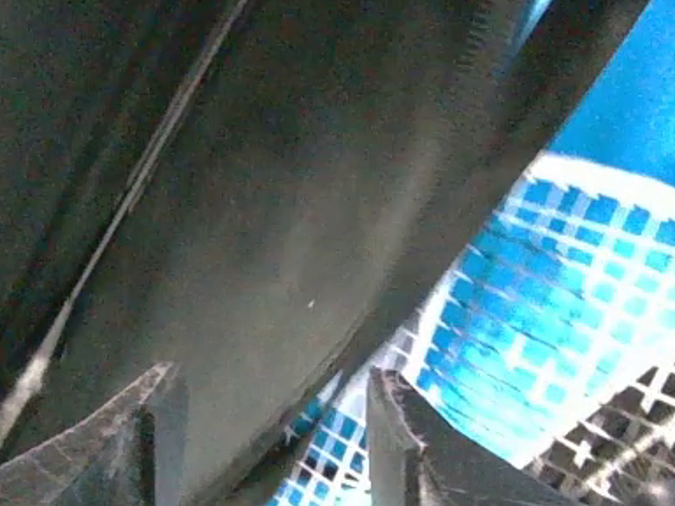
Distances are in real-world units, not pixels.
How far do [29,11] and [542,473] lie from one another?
0.206 m

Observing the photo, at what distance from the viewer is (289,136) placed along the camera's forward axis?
25.8cm

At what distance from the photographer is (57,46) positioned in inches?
8.78

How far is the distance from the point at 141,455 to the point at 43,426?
23.0 centimetres

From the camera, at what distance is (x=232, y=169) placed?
0.269 metres

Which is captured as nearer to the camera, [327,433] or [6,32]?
[6,32]

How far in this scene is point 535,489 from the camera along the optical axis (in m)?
0.086

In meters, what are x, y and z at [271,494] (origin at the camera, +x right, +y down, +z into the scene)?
(-0.028, 0.100, 0.312)

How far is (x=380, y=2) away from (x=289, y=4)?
0.033 meters

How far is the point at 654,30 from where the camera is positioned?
0.230m

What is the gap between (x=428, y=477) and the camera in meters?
0.088

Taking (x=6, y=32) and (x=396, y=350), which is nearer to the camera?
(x=6, y=32)

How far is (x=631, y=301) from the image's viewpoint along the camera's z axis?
0.752ft

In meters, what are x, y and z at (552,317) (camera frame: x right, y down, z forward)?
(0.068, 0.020, 0.243)

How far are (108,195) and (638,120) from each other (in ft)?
0.600

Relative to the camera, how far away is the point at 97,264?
297 mm

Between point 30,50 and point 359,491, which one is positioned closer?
point 30,50

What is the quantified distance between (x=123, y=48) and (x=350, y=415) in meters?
0.152

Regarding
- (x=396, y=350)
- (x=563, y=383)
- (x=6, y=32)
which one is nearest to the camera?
(x=6, y=32)

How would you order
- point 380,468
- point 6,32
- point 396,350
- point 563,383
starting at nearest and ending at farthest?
point 380,468
point 6,32
point 563,383
point 396,350

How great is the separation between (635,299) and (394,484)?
0.145 metres

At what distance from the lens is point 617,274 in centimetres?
23.2

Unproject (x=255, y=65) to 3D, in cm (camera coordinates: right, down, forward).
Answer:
(-2.8, -6.3, 26.0)
